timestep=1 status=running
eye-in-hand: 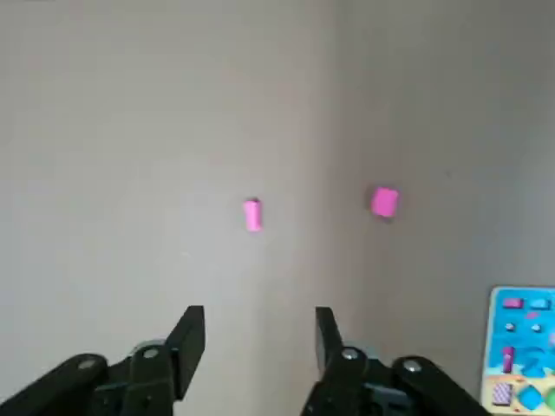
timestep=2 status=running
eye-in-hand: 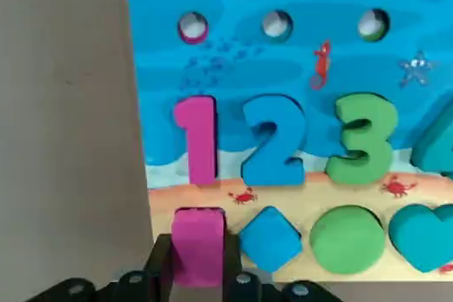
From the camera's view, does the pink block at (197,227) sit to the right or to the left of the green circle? Left
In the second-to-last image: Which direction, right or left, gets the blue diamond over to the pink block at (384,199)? Left
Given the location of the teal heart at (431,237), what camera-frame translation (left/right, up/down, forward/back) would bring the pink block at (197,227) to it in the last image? Right by 0.104 m, then down by 0.007 m, then forward by 0.006 m
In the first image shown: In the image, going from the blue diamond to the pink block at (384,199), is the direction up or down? Up
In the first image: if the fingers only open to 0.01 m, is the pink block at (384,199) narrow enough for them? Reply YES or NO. NO
